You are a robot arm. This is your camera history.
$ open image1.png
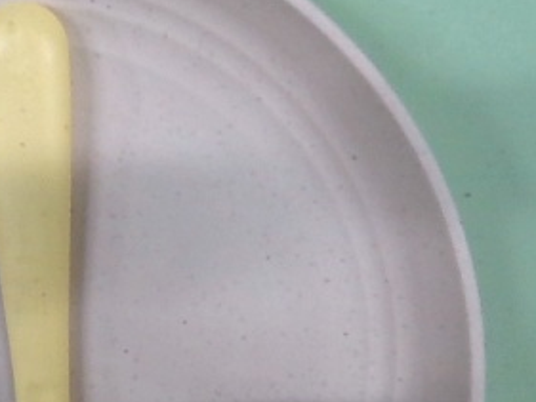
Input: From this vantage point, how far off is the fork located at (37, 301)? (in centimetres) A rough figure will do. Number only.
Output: 16
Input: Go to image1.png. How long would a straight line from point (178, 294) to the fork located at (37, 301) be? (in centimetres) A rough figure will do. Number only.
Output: 3
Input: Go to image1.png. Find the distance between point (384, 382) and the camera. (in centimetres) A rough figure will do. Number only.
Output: 17
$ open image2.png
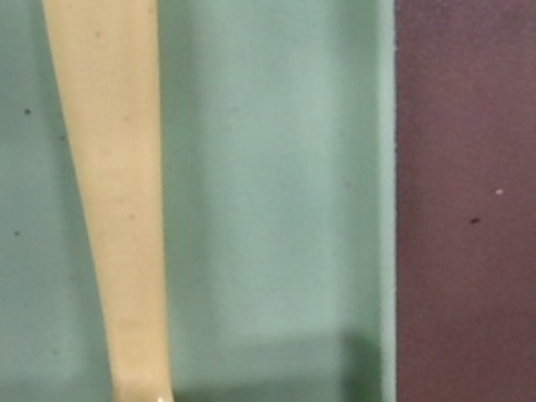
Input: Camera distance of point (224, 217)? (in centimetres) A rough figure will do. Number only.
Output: 15
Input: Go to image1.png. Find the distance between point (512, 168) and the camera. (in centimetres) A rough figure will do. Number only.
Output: 17
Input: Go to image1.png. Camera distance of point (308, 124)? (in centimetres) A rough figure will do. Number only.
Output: 17
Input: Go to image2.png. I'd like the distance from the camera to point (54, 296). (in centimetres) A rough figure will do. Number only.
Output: 15
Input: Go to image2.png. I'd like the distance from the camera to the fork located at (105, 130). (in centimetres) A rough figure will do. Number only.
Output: 13
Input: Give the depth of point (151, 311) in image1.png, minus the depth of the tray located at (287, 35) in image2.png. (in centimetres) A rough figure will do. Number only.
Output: 3
